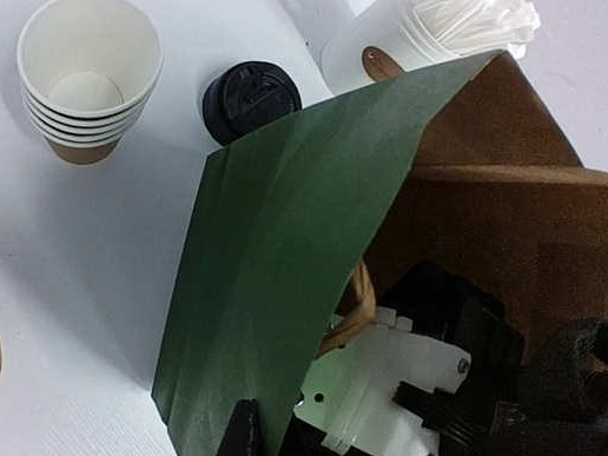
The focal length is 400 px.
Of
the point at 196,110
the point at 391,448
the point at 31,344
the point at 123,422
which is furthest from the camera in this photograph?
the point at 196,110

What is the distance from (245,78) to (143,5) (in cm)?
14.8

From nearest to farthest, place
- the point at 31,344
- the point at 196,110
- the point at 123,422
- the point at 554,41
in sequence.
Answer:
the point at 31,344
the point at 123,422
the point at 196,110
the point at 554,41

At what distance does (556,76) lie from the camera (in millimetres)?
451

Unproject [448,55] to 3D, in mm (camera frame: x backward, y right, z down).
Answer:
(-341, 140, -161)

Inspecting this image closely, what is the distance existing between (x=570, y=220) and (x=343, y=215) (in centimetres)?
14.0

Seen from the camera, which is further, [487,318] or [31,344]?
[31,344]

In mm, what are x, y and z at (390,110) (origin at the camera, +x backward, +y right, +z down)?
(-90, 21, -27)

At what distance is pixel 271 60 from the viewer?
41.7cm

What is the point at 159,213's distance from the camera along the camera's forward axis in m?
0.334

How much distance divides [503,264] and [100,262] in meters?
0.293

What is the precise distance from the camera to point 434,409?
0.135m

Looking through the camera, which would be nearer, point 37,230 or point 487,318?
point 487,318

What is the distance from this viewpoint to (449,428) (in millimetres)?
130

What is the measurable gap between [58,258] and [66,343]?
0.232 feet

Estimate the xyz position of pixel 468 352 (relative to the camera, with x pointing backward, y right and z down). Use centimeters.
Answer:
(-15.4, 6.9, 5.2)

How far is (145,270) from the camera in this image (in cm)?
32.0

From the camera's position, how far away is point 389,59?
373 mm

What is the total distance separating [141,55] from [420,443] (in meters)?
0.261

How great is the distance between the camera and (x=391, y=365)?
5.52 inches

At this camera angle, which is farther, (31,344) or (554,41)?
(554,41)

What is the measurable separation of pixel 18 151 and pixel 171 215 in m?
0.150

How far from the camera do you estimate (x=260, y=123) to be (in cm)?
35.4
